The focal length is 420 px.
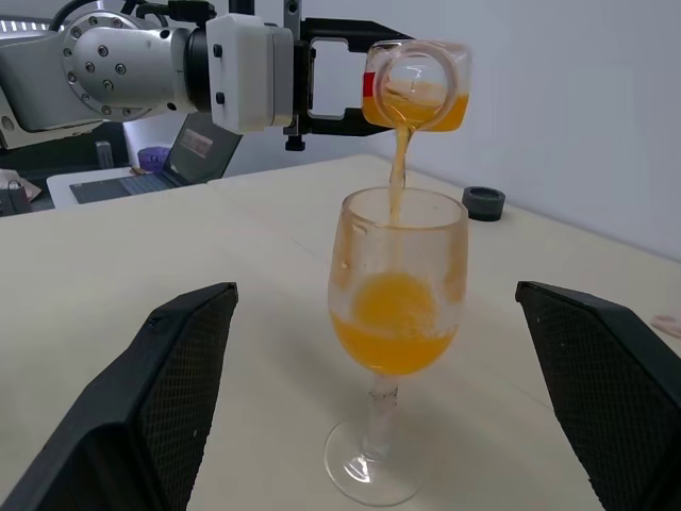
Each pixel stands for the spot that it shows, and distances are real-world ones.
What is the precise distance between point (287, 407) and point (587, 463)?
0.246 metres

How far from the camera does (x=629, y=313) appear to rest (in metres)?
0.075

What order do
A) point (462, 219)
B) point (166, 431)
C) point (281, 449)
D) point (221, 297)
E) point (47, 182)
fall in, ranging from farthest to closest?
point (47, 182) → point (281, 449) → point (462, 219) → point (221, 297) → point (166, 431)

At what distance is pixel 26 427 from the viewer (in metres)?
0.271

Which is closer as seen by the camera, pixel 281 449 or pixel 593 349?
pixel 593 349

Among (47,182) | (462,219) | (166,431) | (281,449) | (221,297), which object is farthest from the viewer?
(47,182)

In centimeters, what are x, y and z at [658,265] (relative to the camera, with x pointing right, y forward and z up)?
(41.7, 53.1, -1.1)

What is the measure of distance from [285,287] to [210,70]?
263mm

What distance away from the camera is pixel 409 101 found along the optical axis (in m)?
0.207

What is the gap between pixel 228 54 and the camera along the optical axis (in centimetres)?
19.0

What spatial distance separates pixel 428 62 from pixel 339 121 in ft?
0.205

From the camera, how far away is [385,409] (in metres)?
0.252

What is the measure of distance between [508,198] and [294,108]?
0.576m

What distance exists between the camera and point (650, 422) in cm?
6.1

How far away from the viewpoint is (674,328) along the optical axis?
40.5cm

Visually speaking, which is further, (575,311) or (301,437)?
(301,437)

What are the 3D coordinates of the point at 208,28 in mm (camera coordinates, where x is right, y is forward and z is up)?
(-59, 196, 108)

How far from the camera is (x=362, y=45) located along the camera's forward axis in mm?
246

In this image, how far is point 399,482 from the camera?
0.251 meters

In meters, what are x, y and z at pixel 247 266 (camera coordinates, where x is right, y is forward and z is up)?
(-0.097, 0.470, -0.011)

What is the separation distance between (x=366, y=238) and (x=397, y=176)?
2.00 inches

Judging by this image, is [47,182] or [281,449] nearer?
[281,449]

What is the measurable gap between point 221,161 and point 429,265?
2.687 ft
